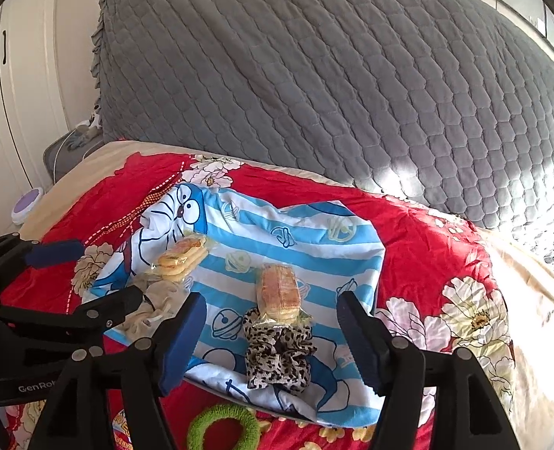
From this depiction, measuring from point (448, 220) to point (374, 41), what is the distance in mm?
370

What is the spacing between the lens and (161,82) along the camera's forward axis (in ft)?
1.508

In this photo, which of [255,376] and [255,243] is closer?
[255,376]

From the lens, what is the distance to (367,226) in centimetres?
26.7

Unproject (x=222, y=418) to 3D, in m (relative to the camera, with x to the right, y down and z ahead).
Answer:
(-0.049, 0.176, 0.160)

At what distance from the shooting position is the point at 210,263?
298 mm

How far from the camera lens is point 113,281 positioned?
23.0 cm

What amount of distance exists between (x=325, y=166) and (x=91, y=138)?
0.852 meters

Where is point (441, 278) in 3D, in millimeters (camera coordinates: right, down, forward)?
(238, 75, 278)

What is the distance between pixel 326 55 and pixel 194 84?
0.297 meters

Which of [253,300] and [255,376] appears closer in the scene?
[255,376]

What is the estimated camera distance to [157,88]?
0.470 m

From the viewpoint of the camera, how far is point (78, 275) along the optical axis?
0.829ft

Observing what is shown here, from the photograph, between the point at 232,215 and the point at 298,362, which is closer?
the point at 298,362

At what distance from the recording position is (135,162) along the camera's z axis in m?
0.448

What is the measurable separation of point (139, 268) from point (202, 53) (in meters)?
0.457

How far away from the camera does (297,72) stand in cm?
40.1

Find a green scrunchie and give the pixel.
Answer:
(223, 435)
